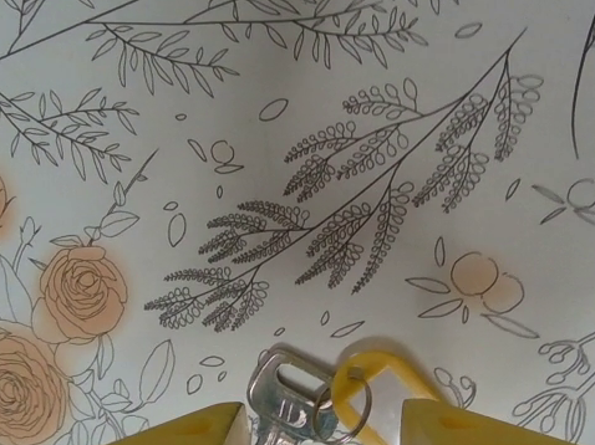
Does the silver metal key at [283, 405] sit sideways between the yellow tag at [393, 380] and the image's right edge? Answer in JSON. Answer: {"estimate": "no"}
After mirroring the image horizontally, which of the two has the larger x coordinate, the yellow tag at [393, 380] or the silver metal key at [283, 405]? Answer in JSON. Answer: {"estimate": "the silver metal key"}
